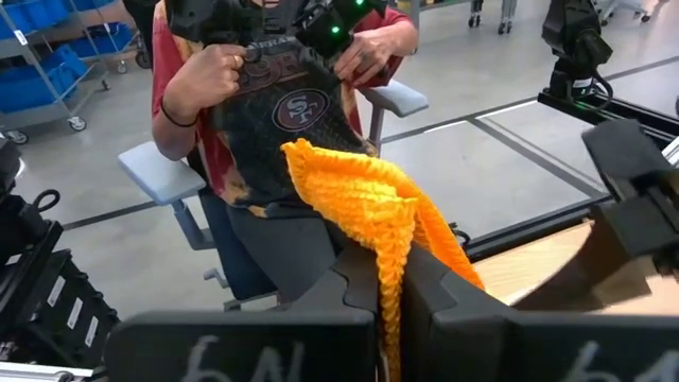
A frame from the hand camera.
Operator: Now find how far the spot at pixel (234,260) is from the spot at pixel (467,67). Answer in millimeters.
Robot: 2896 millimeters.
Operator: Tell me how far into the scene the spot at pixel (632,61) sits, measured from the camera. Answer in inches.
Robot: 103.2 inches.
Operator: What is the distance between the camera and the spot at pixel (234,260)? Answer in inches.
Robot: 31.2 inches.
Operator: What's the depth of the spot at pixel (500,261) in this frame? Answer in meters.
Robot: 0.371 meters.
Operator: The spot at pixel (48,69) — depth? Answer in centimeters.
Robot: 279.9 centimeters.
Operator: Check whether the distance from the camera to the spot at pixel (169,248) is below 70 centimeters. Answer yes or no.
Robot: No.
